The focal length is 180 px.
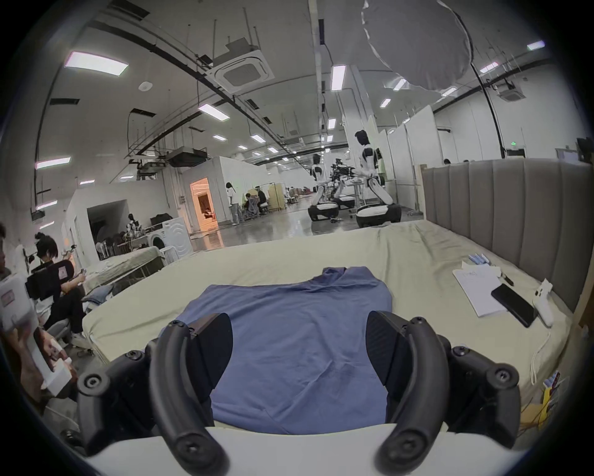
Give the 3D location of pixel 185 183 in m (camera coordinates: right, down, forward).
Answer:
(-5.501, -2.687, 7.337)

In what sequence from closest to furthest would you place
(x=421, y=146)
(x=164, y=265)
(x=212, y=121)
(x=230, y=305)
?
(x=230, y=305) → (x=164, y=265) → (x=421, y=146) → (x=212, y=121)

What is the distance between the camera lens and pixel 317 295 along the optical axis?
1.662ft

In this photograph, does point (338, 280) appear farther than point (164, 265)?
No

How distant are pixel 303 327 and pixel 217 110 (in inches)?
208.02

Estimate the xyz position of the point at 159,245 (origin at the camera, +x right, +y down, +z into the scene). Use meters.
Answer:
(-2.376, 0.120, 2.435)

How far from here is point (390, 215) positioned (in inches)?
93.41

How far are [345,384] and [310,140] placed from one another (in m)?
9.692

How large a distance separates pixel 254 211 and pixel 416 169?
248.31 inches

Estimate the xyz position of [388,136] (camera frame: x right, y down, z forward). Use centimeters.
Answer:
(221.0, -246.5, 342.7)

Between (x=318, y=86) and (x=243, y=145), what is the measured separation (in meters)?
5.025

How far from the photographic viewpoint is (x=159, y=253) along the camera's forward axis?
1867mm

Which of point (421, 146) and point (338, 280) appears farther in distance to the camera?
point (421, 146)

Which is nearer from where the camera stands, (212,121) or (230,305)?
(230,305)

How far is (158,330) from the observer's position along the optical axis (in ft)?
1.335

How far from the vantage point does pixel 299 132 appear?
8.174m

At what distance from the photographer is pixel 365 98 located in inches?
187.09

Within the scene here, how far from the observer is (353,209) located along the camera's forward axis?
15.497ft

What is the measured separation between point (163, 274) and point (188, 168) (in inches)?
327.65

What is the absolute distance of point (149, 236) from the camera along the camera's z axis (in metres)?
2.416

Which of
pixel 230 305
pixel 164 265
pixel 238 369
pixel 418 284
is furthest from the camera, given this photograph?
pixel 164 265

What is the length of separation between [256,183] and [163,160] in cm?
477.6

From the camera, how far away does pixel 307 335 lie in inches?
13.97
